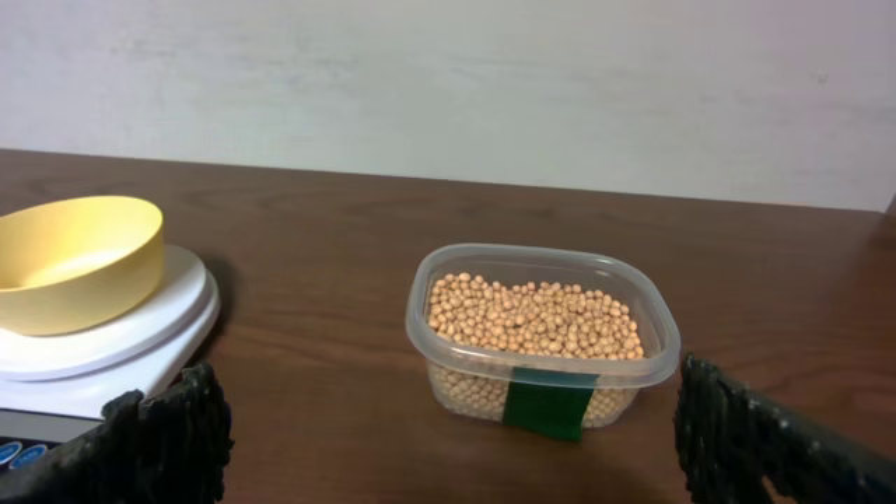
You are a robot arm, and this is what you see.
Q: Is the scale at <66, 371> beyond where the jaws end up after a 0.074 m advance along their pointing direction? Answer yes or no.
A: yes
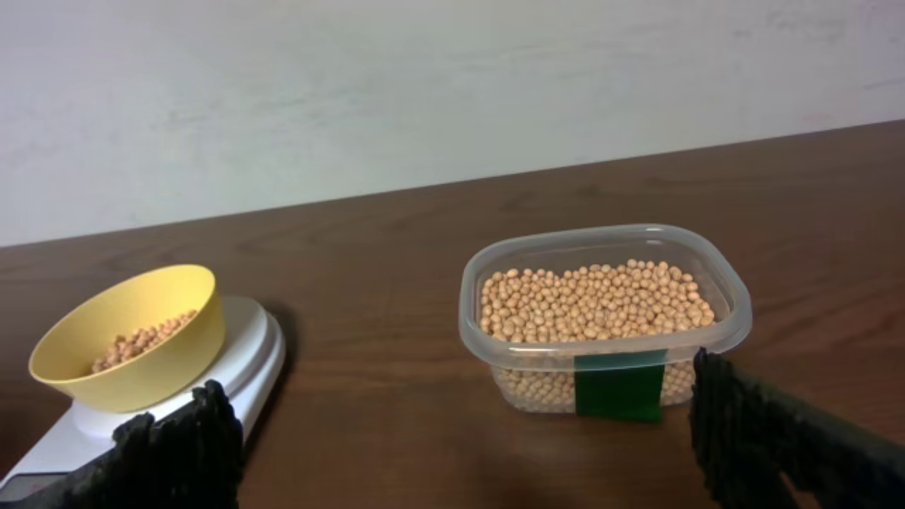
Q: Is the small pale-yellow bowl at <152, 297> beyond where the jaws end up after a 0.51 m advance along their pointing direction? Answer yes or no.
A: no
